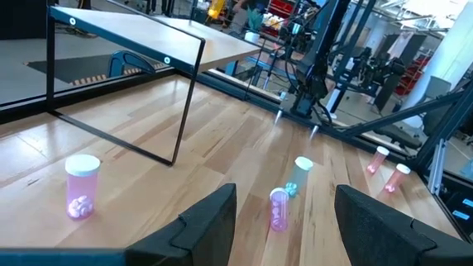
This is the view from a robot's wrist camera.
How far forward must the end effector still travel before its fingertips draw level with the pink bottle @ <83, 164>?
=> 12.2 centimeters
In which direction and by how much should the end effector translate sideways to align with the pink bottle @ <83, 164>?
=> 17.4 centimeters to the left
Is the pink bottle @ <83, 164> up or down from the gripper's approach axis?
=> down
